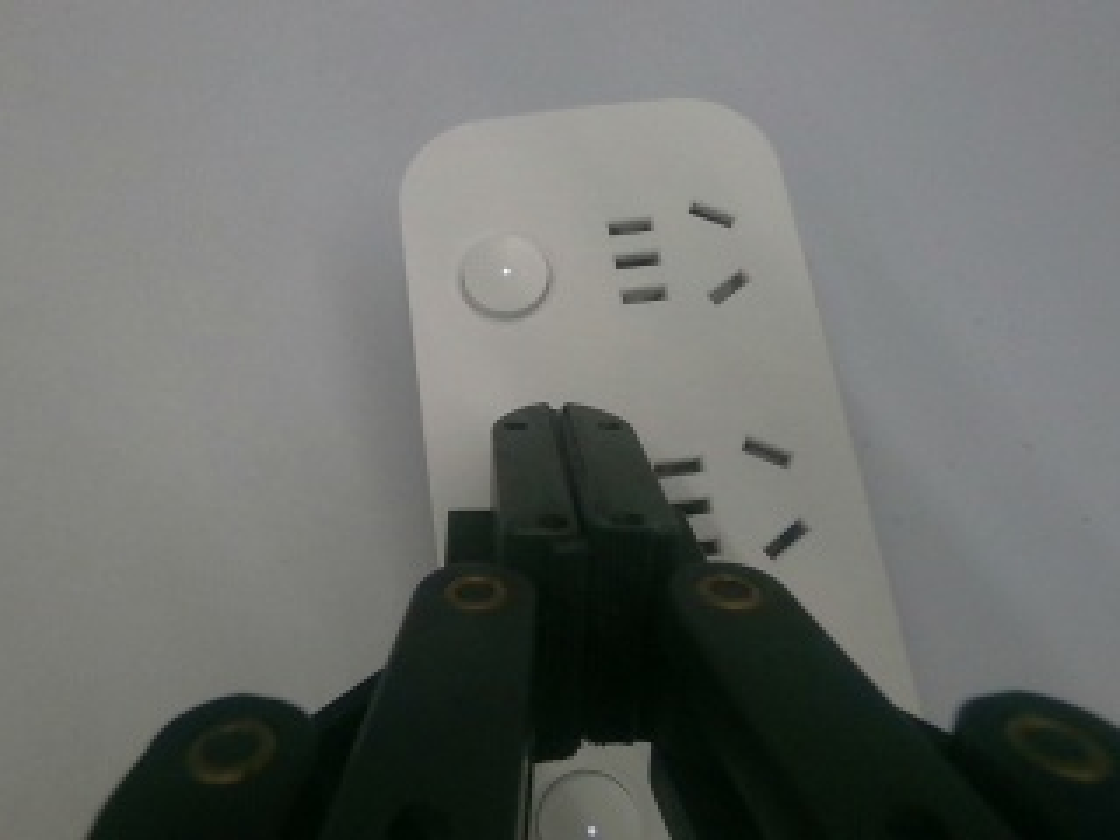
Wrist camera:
the round white button @ (505, 267) width (real) (mm): 14
the round white button @ (505, 267) camera depth (mm): 126
